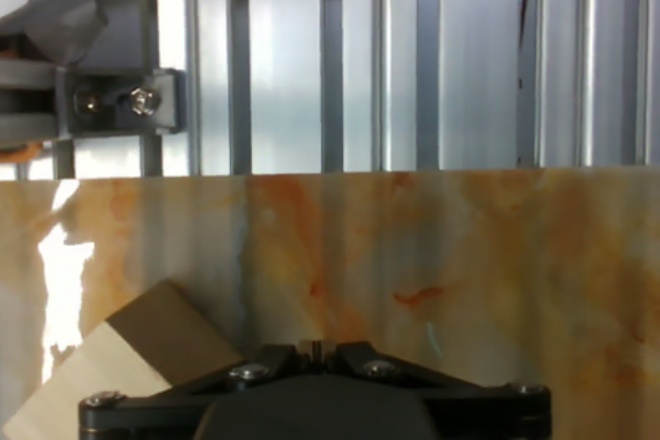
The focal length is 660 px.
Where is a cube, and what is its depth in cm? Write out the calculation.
Position in the image: (131, 361)
Edge pixels: (25, 404), (205, 319)
Size in pixels = √((205 - 25)² + (404 - 319)²) = 199 px
True size ≈ 7.5 cm
Distance = focal length × true size / size in pixels = 660 × 7.5 / 199 = 24.9 cm
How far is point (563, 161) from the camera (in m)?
0.269
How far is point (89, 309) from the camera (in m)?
0.299
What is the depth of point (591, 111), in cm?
26.6
